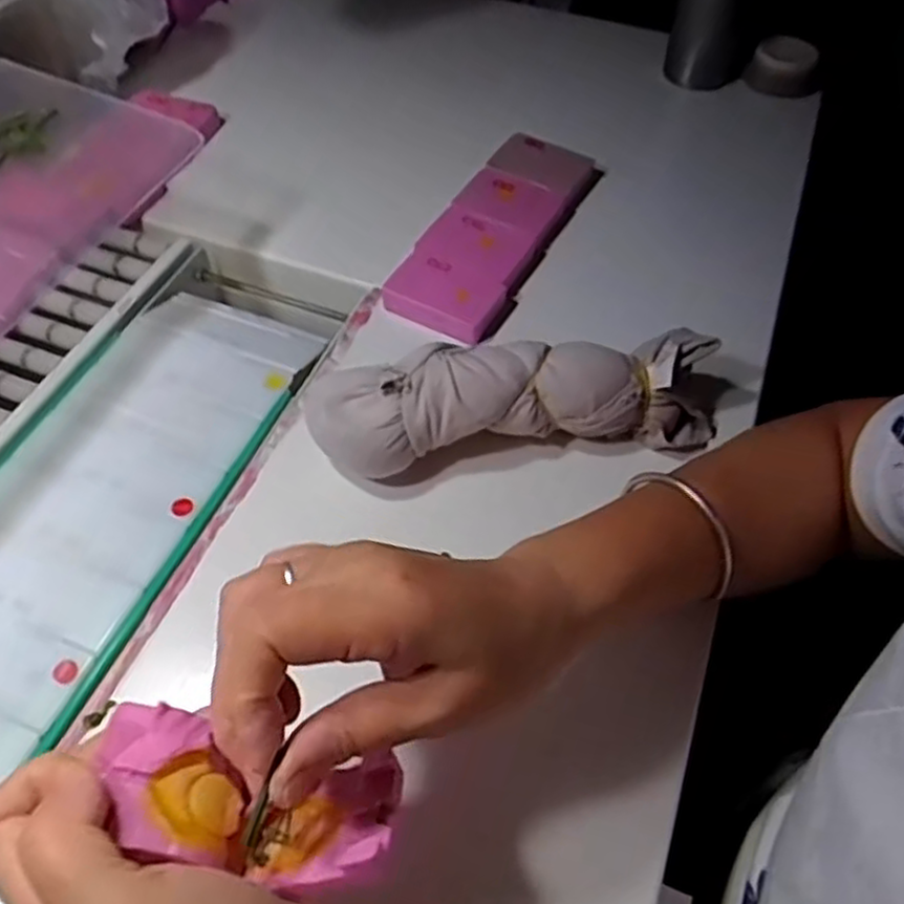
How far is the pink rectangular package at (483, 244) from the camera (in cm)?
53.7
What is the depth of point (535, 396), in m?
0.397
